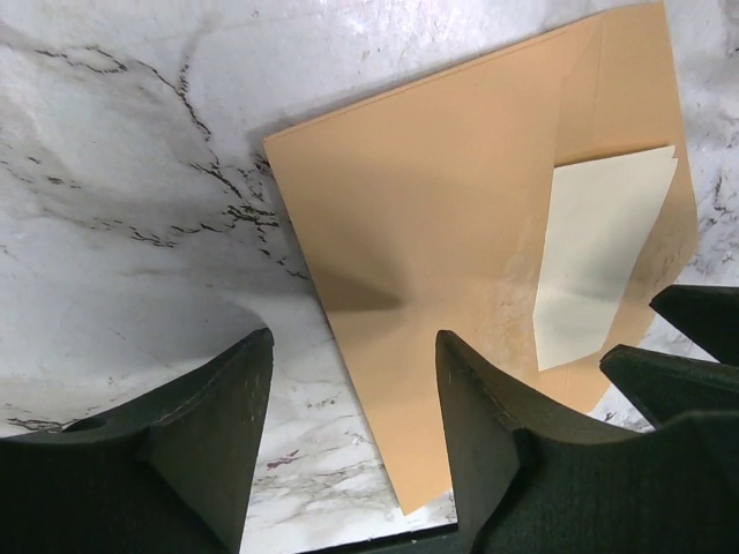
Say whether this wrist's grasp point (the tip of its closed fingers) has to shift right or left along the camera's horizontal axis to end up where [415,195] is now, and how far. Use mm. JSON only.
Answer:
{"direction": "right", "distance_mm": 20}

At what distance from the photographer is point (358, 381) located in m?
0.18

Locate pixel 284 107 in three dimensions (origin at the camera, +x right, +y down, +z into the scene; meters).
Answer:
(-0.023, -0.044, 0.115)

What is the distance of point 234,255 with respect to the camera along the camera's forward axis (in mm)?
132

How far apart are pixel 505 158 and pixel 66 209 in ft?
0.41

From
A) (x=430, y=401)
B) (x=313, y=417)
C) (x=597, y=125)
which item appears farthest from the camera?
(x=430, y=401)

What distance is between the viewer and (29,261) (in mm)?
111

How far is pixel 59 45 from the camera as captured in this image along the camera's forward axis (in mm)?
91

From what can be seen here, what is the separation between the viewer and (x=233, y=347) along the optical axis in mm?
125

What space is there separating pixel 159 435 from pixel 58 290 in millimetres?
72

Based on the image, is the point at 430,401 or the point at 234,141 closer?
the point at 234,141

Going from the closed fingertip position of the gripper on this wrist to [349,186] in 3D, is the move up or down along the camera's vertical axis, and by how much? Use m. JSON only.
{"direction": "up", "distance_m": 0.047}

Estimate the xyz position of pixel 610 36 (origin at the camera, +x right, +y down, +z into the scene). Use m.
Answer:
(0.074, -0.077, 0.140)

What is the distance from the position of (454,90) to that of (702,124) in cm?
12.0

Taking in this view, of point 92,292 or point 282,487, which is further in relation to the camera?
point 282,487

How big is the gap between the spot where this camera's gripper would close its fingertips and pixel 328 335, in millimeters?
16

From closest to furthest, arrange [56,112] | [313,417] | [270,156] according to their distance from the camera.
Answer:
[56,112] < [270,156] < [313,417]

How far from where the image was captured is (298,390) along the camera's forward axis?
172 mm

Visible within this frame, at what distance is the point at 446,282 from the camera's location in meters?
0.17

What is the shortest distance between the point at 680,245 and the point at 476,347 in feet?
0.38

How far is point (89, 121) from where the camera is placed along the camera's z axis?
0.10 m

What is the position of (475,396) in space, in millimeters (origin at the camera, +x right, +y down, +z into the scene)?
(21, 23, 92)

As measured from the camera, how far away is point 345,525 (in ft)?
0.79

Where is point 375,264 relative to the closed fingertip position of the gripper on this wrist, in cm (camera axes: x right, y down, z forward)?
(0.8, -2.5, 0.2)

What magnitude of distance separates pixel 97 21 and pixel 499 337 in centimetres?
17.3

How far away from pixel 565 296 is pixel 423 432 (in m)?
0.09
